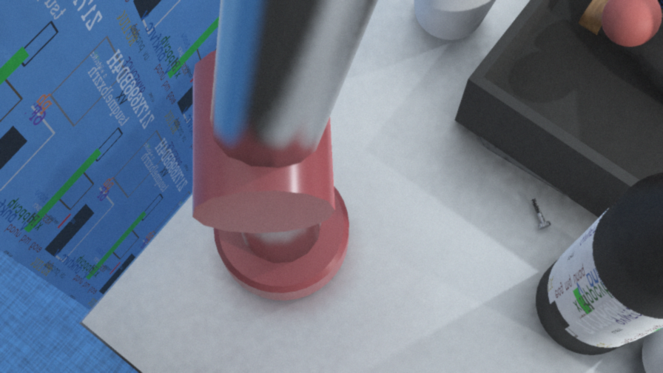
- Need the closer of the surface at (x=305, y=156) and the bolt at pixel (x=540, y=215) to the camera.
= surface at (x=305, y=156)
- What's the depth to the ball at pixel (x=631, y=21)? Measure in cm. Digits only.
= 61
- The ball at pixel (x=631, y=21) and the surface at (x=654, y=327): distance? Measure in cm. Digits only.
= 23
- For the surface at (x=377, y=321) and the surface at (x=624, y=294), how much farther from the camera is the first? Measure in cm. Digits only.
= 16
- Now determine: the surface at (x=205, y=78) or the surface at (x=462, y=237), which is farther from the camera?
= surface at (x=462, y=237)
- How far into the scene is the surface at (x=654, y=327), counting from the camera? Measure in cm. Digits only.
= 50
- Distance of the surface at (x=200, y=194) from the lens? Measure in cm. Digits only.
= 43
- The bolt at pixel (x=540, y=215) and the surface at (x=305, y=156): distance? Measure in cm. Digits only.
= 28
